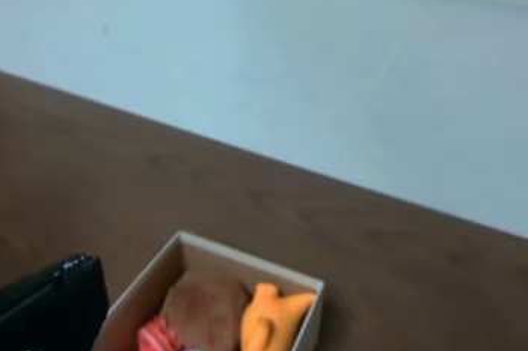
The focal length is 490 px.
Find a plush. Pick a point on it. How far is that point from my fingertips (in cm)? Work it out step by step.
Where the fingertips would meet: pixel (329, 298), depth ≈ 9.5 cm
Plush: pixel (208, 299), depth ≈ 52.8 cm
Ahead = object depth − fingertip depth = 52.8 − 9.5 = 43.3 cm
Right of the fingertips ≈ -13.1 cm
Down from the fingertips ≈ 16.1 cm
Straight-line distance = √(ahead² + right² + down²) = √(43.3² + (-13.1)² + 16.1²) = 48.0 cm
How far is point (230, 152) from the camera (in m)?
0.895
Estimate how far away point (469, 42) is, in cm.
64.2
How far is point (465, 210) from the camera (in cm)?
78.1
